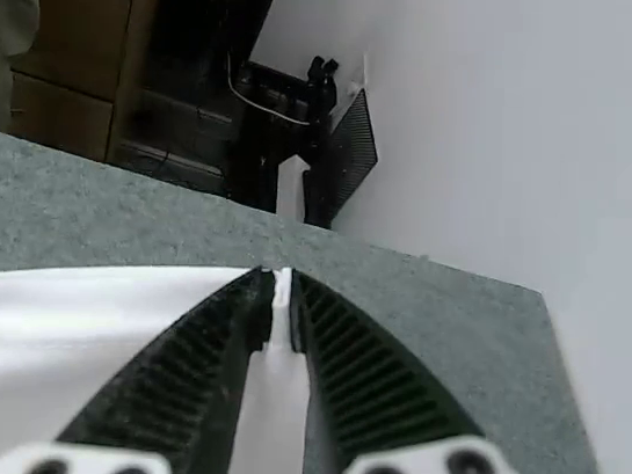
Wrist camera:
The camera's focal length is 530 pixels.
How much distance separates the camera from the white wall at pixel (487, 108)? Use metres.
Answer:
Maybe 0.816 m.
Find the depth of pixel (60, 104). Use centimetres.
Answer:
The depth is 111.1 cm.
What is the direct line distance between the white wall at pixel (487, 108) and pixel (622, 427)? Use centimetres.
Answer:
Just about 48.1 cm.
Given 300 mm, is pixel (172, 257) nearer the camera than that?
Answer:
Nope
